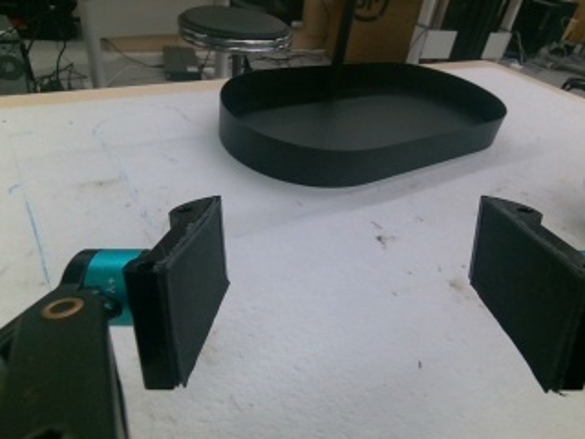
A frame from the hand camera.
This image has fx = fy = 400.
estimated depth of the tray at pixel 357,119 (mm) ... 383
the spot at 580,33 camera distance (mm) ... 3540
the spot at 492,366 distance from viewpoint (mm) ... 180
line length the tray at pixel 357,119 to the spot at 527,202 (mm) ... 169
